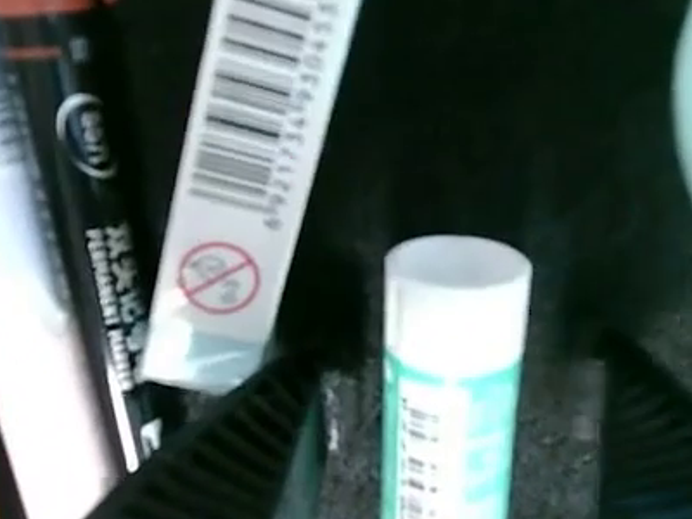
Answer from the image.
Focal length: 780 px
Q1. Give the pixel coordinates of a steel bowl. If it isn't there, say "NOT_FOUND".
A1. NOT_FOUND

